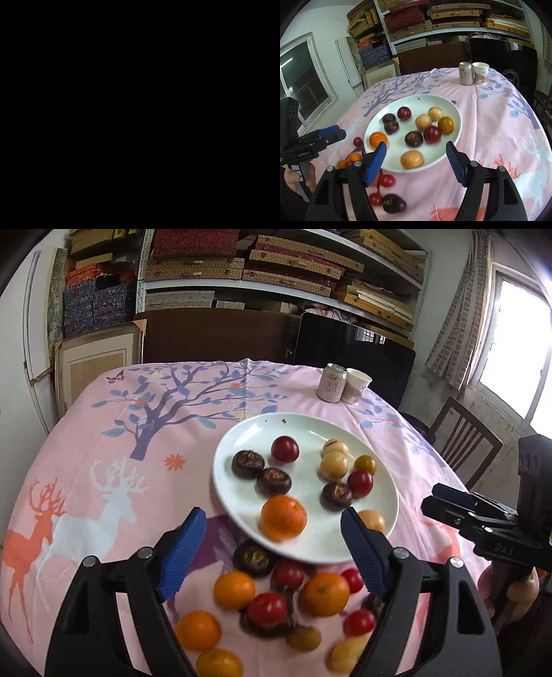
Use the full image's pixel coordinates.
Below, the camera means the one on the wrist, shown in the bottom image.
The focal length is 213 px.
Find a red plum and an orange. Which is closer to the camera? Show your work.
Red plum: pixel (284, 449), depth: about 28.5 cm
Orange: pixel (283, 517), depth: about 19.4 cm
Depths: 19.4 < 28.5
Answer: orange
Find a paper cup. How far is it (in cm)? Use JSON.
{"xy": [357, 386], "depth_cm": 49.4}
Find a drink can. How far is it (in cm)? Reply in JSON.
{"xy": [332, 382], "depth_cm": 48.7}
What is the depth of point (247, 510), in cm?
23.2
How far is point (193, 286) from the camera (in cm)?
83.4
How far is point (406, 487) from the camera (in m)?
0.32
